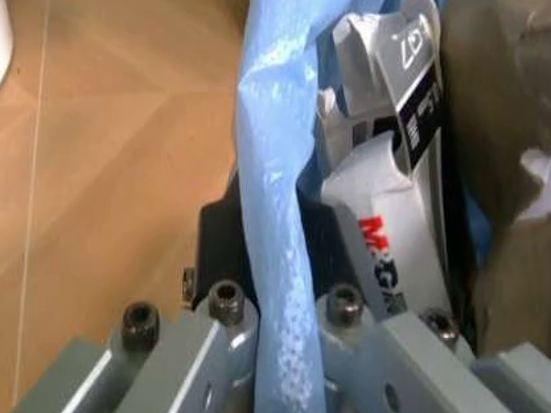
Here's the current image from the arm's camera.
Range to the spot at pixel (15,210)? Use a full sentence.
From the lens, the spot at pixel (15,210) is about 0.534 m away.
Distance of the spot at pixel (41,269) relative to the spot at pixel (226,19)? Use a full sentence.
The actual distance between the spot at pixel (226,19) and the spot at pixel (41,269) is close to 0.487 m.
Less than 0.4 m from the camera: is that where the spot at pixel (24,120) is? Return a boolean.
false
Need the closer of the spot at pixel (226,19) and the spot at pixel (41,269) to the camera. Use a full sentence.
For the spot at pixel (226,19) versus the spot at pixel (41,269), closer to the camera is the spot at pixel (41,269).
